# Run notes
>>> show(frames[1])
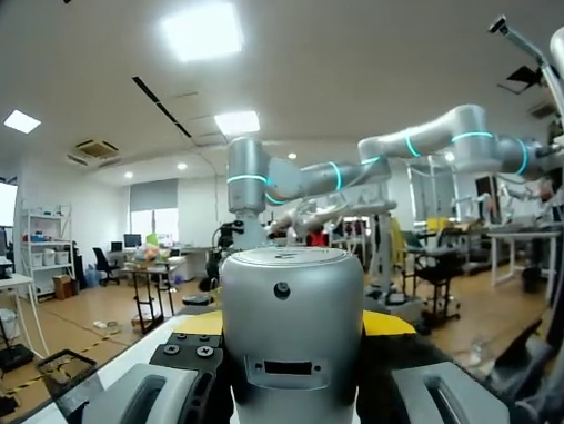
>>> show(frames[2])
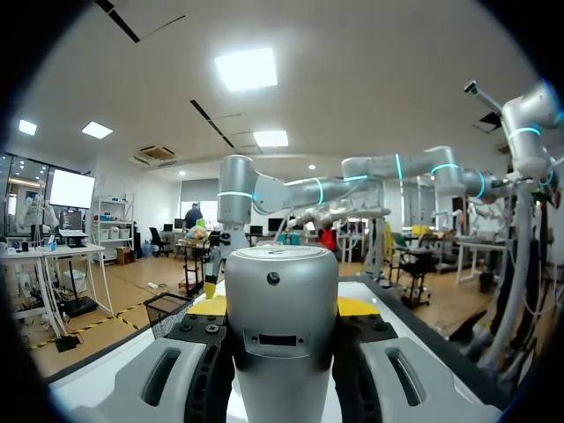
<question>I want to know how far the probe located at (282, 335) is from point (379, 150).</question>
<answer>429 centimetres</answer>
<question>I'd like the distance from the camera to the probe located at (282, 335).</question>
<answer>7 centimetres</answer>
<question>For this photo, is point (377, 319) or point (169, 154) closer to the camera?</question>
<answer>point (377, 319)</answer>
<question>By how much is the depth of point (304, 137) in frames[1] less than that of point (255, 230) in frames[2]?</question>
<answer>82 centimetres</answer>
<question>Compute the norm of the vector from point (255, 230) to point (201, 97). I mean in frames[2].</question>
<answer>356 centimetres</answer>
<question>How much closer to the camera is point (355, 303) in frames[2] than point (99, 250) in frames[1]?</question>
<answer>382 centimetres</answer>
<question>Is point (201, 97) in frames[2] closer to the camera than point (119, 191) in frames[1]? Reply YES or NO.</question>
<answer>YES</answer>
